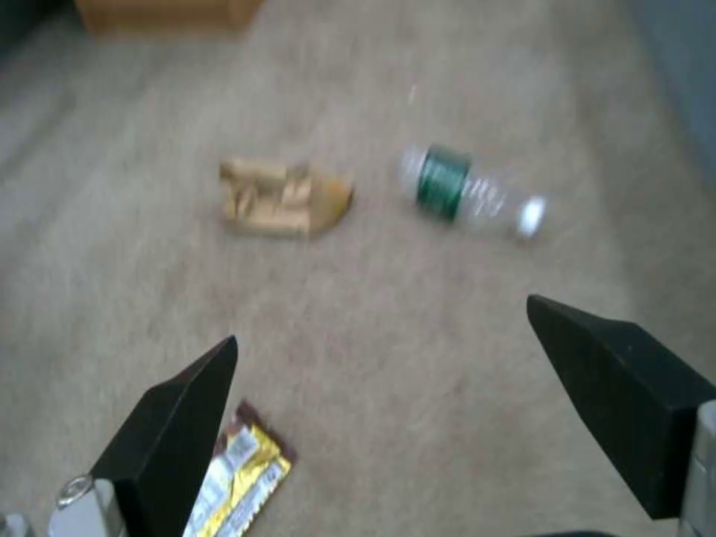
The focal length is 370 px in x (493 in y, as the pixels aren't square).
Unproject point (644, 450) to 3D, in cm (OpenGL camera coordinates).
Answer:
(6.4, -3.1, -8.0)

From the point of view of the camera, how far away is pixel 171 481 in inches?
3.26

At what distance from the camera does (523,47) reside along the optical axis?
655mm

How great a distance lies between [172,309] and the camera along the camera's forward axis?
17.10 inches

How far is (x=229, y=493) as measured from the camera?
0.318 m

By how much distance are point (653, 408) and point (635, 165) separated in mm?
518

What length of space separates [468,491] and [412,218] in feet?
0.820

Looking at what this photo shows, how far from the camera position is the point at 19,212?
21.97 inches

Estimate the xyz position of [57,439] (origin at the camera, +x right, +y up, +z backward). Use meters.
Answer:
(-0.303, -0.135, -0.366)

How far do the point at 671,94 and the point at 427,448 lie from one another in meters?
0.553

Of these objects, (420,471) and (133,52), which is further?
(133,52)

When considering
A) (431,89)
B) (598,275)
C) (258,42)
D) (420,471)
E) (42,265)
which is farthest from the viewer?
(258,42)

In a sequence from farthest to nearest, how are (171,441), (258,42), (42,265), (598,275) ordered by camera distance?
(258,42) → (42,265) → (598,275) → (171,441)

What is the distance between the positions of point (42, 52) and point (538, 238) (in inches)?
43.09

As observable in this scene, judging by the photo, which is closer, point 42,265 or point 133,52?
point 42,265

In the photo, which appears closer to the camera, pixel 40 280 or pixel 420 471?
pixel 420 471

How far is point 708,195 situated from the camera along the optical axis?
1.439 feet

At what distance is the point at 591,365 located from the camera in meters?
0.096

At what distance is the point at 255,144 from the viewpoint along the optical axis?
589mm

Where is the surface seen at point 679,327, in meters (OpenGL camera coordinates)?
(0.319, -0.049, -0.358)

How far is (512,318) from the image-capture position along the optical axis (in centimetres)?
38.2

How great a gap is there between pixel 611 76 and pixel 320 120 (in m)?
0.474

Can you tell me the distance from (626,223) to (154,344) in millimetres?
561
